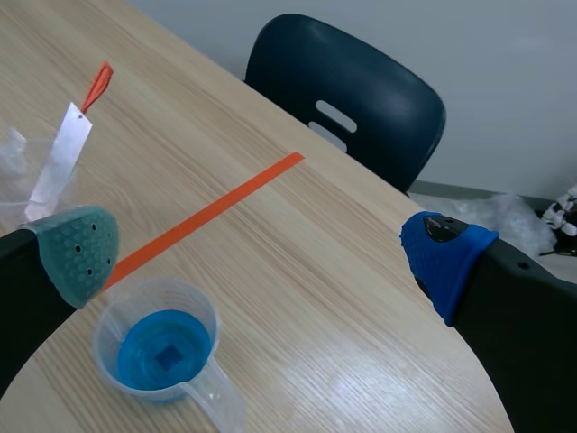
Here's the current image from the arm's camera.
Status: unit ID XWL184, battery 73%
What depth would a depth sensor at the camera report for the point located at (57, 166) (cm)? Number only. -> 37.3
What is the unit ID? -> The unit ID is XWL184.
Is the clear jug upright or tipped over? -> The clear jug is upright.
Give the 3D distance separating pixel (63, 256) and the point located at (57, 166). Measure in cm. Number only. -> 35.3
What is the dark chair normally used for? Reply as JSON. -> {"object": "chair", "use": "sitting"}
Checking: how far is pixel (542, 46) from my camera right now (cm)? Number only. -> 110.5
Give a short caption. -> Robot gripper above a wooden table
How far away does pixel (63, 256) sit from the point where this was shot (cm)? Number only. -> 8.6
